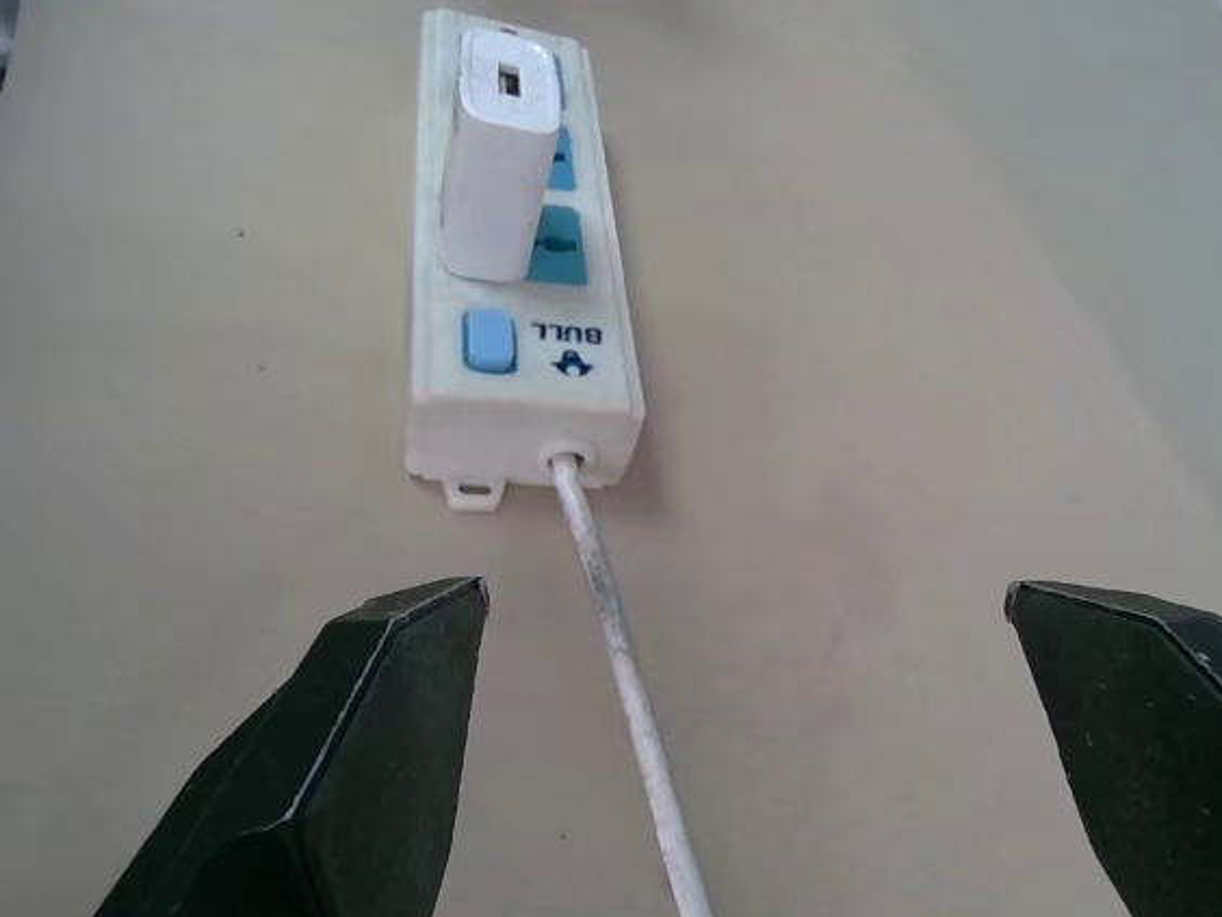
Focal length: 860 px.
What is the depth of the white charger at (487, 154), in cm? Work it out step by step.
Physical size ≈ 2.3 cm
Opposite edges: (450, 150), (551, 162)
Apparent size = √((551 − 450)² + (162 − 150)²) = 102 px
Depth = focal length × physical size / apparent size = 860 × 2.3 / 102 = 19.4 cm
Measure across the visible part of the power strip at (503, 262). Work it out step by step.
Physical size ≈ 5.7 cm
Opposite edges: (414, 259), (620, 266)
Apparent size = √((620 − 414)² + (266 − 259)²) = 206 px
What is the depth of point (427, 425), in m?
0.21
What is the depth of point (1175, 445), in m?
0.36
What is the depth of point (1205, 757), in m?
0.07
